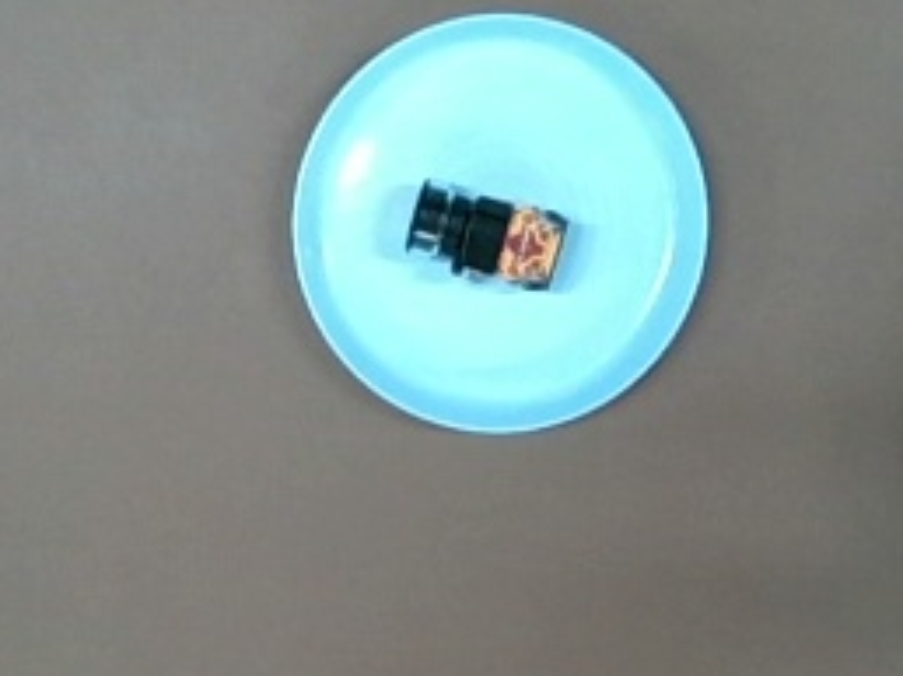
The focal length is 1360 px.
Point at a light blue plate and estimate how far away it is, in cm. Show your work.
Location: (491, 103)
Edges: (500, 15), (500, 432)
Apparent span = 432 - 15 = 417 px
Actual span: about 18.5 cm
Distance from the camera = focal length * actual span / apparent span = 1360 * 18.5 / 417 = 60.3 cm
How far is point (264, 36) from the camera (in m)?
0.617
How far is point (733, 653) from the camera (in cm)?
65.5
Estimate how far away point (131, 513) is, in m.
0.655
